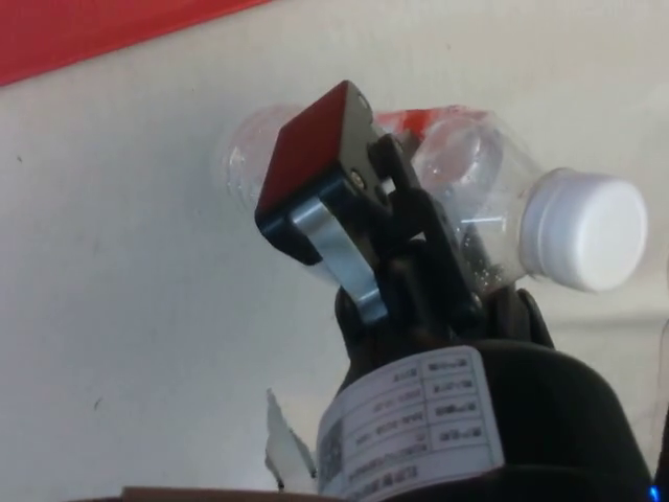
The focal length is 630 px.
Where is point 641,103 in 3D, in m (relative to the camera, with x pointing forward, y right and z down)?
(0.498, 0.236, -0.123)

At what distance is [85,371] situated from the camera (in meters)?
0.557

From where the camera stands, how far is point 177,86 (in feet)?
1.388

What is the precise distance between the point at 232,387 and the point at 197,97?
0.943 ft

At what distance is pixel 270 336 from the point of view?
1.882 ft

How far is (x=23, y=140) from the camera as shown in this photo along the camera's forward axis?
1.398ft

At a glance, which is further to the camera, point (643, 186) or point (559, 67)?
point (643, 186)

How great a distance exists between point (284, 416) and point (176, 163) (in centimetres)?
29.3

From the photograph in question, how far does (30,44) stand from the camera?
0.386 m

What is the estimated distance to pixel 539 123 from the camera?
492mm

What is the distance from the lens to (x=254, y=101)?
0.439 meters

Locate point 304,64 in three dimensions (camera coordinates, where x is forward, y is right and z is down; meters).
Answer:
(0.430, -0.021, -0.133)

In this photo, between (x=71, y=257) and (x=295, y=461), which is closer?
(x=71, y=257)

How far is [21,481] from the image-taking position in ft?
2.056

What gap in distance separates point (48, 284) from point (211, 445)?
0.803ft

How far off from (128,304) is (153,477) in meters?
0.232

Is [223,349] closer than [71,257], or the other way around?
[71,257]

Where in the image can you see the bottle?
(460, 199)
